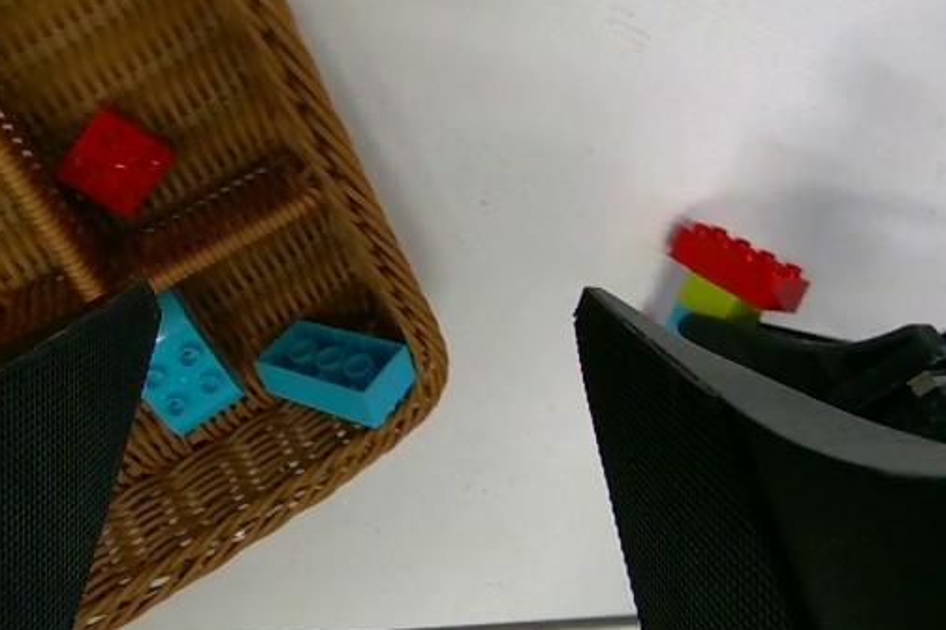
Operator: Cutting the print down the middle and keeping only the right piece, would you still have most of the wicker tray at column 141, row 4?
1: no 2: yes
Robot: 1: no
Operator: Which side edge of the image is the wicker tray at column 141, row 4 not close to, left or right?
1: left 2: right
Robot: 2: right
